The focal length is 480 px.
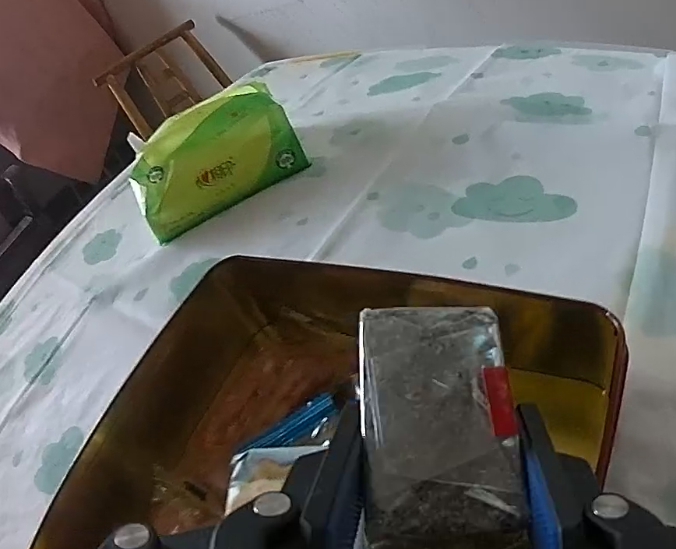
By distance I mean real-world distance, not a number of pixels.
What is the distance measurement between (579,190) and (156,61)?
162.1 centimetres

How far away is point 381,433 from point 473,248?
6.16 inches

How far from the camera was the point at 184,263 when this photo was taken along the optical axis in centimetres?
33.2

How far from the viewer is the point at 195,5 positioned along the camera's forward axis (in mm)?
1539

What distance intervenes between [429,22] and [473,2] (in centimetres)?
14.3

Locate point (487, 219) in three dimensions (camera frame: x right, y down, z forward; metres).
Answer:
(0.081, -0.030, 0.250)

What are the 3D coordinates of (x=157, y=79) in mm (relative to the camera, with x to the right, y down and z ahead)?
(-655, -663, 1489)

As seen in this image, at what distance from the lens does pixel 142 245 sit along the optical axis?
38.1 centimetres

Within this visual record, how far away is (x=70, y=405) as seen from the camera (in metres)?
0.273

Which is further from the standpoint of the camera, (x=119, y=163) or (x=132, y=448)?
(x=119, y=163)

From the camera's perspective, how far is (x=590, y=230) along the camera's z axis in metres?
0.217

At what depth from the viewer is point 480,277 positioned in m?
0.223

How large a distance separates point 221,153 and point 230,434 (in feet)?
0.721

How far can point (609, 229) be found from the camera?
21.3cm

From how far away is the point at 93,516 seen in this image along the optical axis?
166 mm

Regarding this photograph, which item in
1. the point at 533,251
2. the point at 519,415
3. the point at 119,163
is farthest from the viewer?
the point at 119,163

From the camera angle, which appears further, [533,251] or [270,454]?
[533,251]

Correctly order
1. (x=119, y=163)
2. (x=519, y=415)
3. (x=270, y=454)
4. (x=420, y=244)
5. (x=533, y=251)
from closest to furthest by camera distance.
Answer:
1. (x=519, y=415)
2. (x=270, y=454)
3. (x=533, y=251)
4. (x=420, y=244)
5. (x=119, y=163)

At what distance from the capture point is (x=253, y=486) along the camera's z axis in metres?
0.140

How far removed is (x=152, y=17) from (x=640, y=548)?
85.68 inches

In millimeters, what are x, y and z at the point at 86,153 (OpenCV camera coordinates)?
(-1188, -545, 1944)

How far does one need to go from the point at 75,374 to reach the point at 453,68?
1.358 feet

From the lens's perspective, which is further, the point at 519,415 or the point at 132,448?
the point at 132,448
